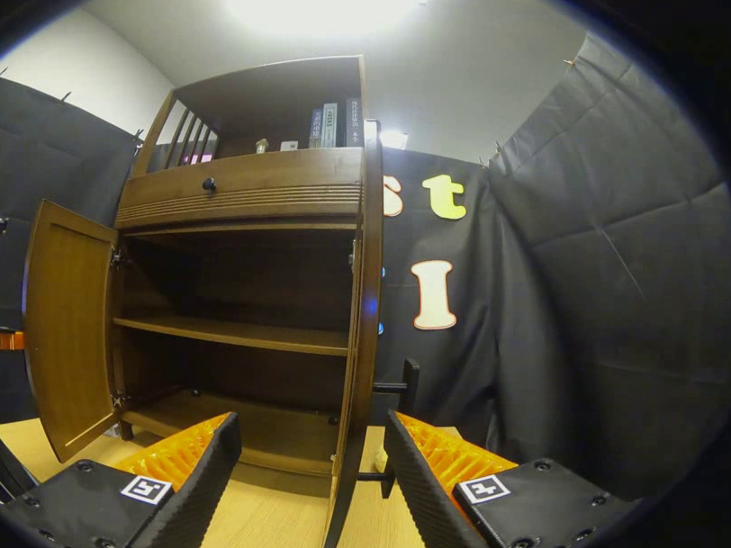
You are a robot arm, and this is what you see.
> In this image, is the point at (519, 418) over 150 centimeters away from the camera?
no
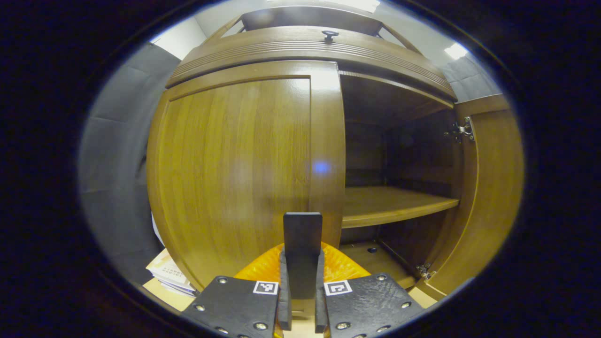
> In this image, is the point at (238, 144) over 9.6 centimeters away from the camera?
yes
